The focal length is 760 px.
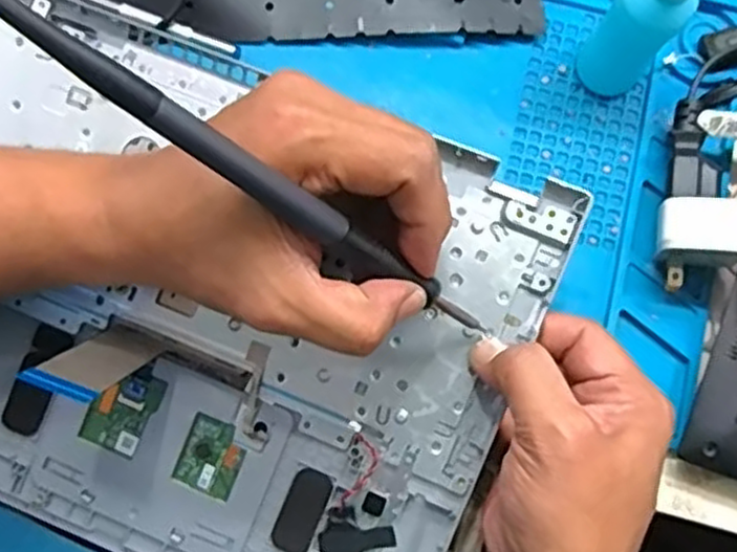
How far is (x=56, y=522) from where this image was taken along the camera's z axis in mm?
361

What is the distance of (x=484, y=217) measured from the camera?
1.136ft

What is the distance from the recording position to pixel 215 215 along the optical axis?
0.273m

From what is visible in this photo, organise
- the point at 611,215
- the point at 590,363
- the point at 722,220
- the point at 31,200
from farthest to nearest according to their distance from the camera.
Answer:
the point at 611,215 → the point at 722,220 → the point at 590,363 → the point at 31,200

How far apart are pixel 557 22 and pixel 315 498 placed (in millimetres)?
285

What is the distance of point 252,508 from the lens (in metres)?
0.353

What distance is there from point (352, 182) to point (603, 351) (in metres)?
0.142

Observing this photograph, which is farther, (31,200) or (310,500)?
(310,500)

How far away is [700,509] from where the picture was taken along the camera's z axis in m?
0.380

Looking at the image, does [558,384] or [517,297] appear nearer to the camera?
[558,384]

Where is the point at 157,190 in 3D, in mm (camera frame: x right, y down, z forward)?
(-79, -32, 286)

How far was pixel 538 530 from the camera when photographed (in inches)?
11.44

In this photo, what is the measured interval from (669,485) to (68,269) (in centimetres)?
30.3

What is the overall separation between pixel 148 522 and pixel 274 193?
190mm

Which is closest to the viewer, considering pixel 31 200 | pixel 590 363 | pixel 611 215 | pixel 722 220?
pixel 31 200

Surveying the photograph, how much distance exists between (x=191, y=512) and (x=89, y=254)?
0.451 feet

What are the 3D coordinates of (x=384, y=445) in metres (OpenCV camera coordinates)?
(0.007, 0.078, 0.346)

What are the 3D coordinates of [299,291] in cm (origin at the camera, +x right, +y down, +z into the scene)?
(-2.5, 0.6, 27.4)

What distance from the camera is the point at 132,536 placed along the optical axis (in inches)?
14.08

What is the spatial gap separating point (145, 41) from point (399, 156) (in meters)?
0.173

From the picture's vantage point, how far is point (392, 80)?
41.6 centimetres

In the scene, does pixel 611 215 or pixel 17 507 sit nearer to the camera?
pixel 17 507

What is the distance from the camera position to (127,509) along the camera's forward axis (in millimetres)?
356
